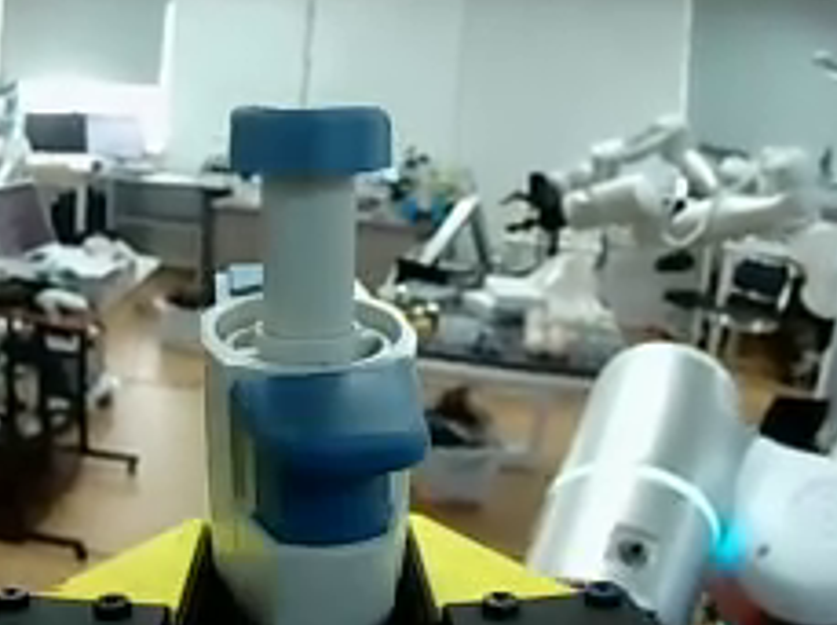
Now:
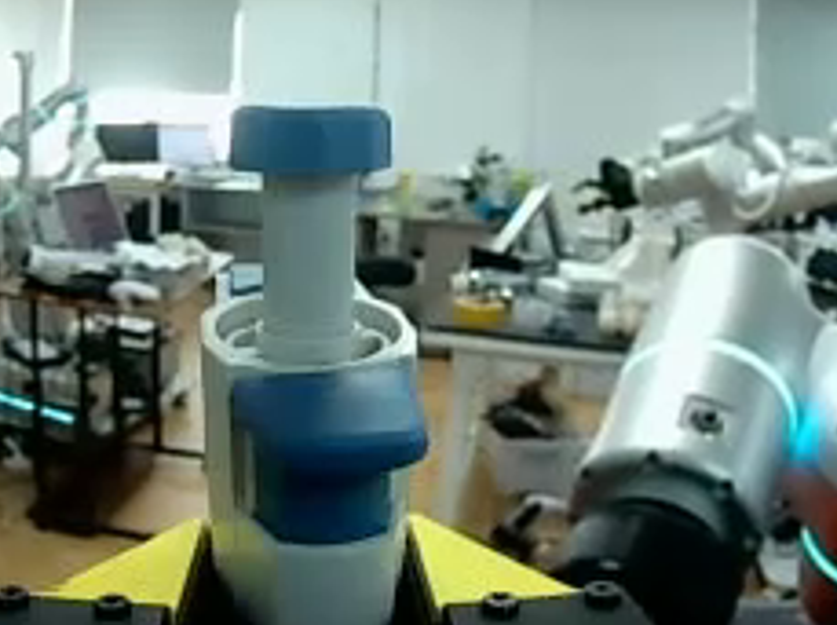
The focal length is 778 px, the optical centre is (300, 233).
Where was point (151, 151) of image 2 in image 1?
[78, 142]
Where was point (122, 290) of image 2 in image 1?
[49, 299]
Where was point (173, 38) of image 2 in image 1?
[103, 28]
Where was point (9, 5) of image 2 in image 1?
out of view
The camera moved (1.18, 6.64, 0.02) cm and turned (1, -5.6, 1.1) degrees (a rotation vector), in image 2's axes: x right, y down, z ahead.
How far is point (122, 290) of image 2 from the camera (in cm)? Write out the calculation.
Match in image 1: (49, 299)
Lens distortion: too large to triangulate
Depth by eye ≈ 192.2 cm
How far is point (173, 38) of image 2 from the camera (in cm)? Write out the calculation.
Match in image 1: (103, 28)
Lens distortion: too large to triangulate
Depth by eye ≈ 593.2 cm
